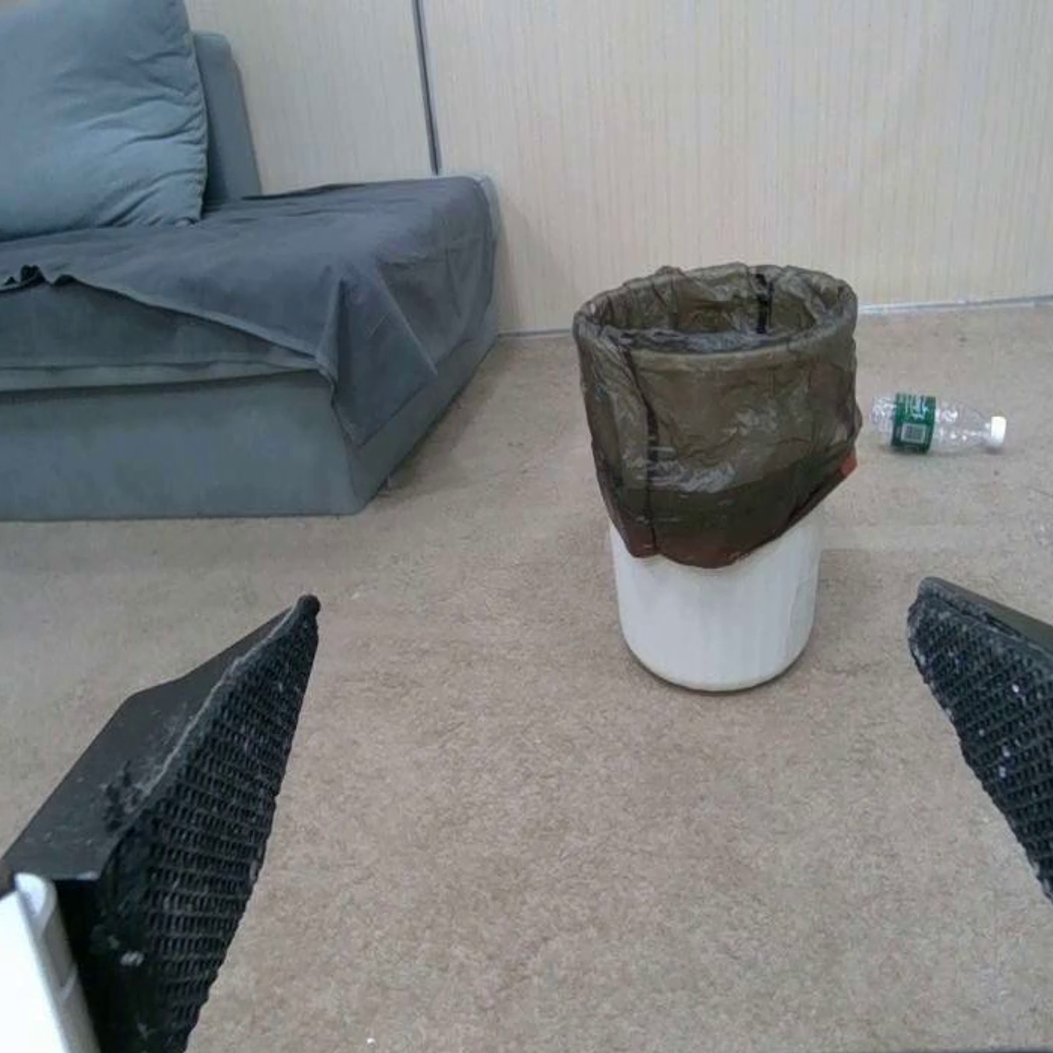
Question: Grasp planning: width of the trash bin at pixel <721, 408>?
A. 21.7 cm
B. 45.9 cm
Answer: A. 21.7 cm

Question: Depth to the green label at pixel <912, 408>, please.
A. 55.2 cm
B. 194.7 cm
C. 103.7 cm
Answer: C. 103.7 cm

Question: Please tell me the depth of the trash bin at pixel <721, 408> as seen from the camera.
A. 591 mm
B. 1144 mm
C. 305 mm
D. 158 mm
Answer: A. 591 mm

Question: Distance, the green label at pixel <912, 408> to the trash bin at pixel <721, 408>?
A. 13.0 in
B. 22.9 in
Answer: B. 22.9 in

